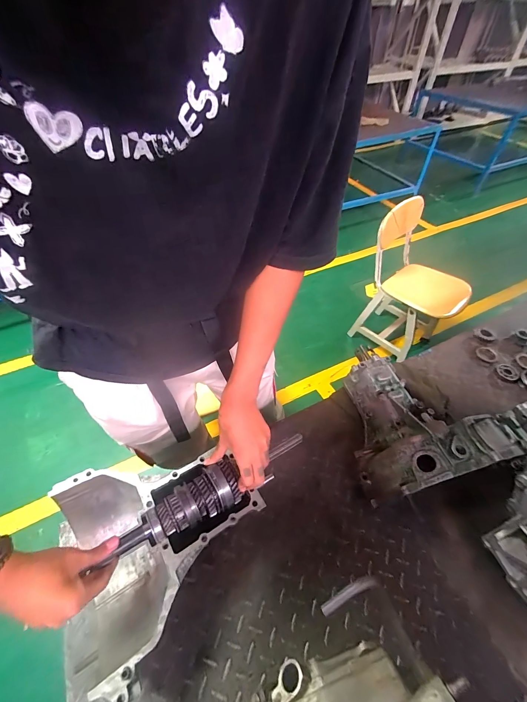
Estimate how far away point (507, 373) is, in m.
0.817
